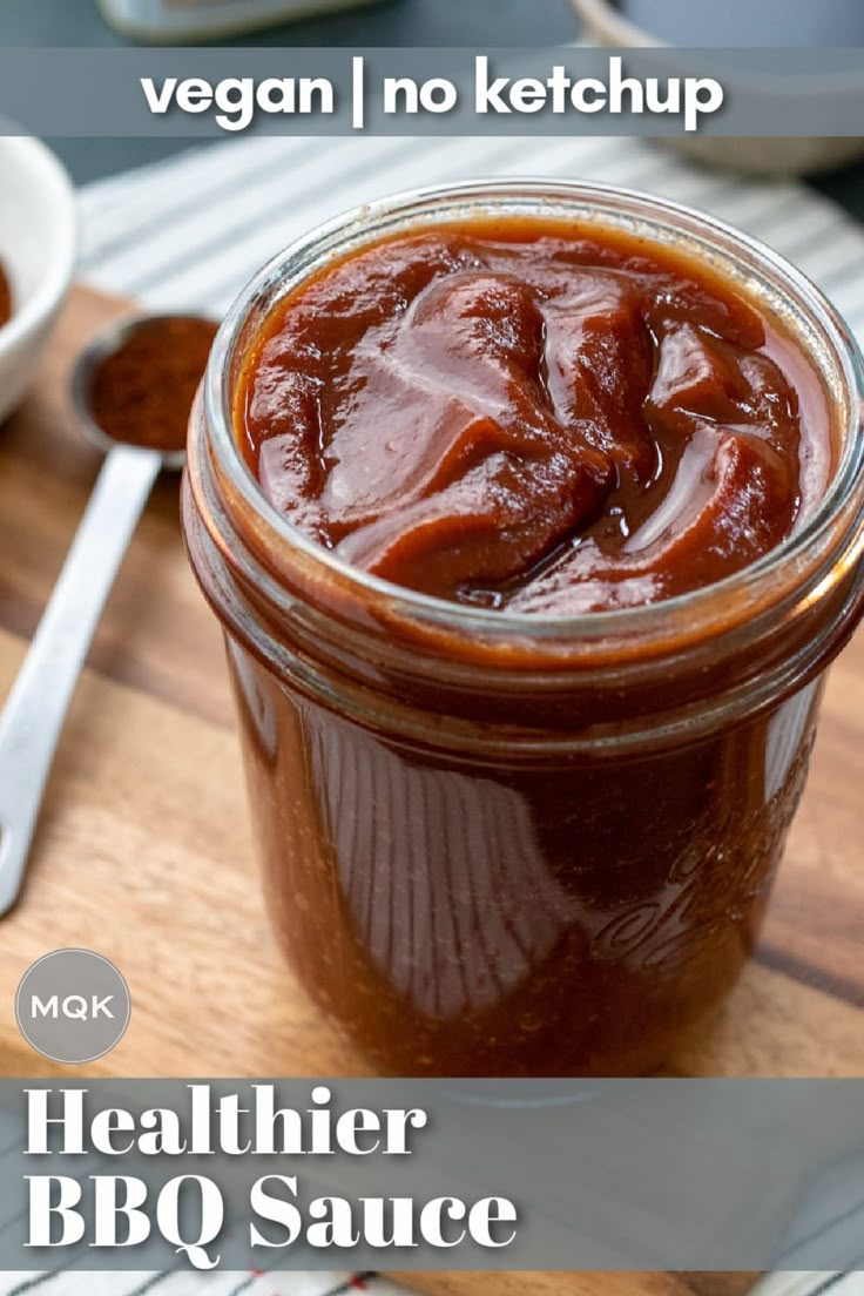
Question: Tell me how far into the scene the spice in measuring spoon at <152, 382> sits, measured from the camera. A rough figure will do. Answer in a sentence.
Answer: The spice in measuring spoon at <152, 382> has a depth from the camera of 0.46 metres.

